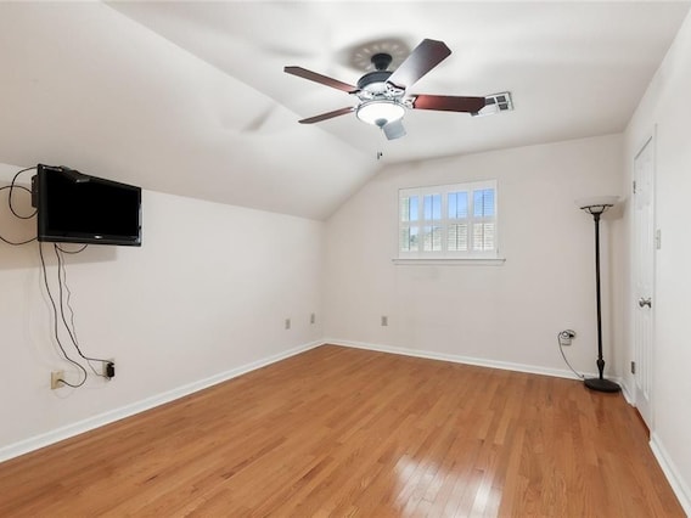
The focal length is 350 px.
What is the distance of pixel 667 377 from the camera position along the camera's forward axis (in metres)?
2.09

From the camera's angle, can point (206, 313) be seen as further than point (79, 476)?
Yes

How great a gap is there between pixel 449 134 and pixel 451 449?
2.86 metres

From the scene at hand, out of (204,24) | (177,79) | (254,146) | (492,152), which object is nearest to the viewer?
(204,24)

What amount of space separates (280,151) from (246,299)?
66.4 inches

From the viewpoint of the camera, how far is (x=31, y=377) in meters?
2.35

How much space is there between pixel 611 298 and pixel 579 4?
2.87 m

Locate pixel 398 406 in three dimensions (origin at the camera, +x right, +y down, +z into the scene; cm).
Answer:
(45, 126, 300)

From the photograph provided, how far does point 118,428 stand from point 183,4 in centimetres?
281

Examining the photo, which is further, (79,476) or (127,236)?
(127,236)

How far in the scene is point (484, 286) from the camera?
13.6 feet

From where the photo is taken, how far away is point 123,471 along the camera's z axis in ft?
6.82

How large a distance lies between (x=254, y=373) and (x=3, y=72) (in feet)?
10.2

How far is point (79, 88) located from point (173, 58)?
56 centimetres

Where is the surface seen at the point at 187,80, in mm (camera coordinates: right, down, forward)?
(-1053, -1193, 2370)

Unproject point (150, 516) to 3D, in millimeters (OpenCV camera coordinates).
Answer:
(-936, 1234, 1703)

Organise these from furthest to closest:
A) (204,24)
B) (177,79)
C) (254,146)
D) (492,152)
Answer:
(492,152), (254,146), (177,79), (204,24)

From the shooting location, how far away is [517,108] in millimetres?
2973

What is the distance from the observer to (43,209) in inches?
85.8

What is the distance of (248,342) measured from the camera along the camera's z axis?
4028 millimetres

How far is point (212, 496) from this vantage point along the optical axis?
1851 millimetres

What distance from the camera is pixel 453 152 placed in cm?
420

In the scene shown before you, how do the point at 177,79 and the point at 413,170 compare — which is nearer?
the point at 177,79
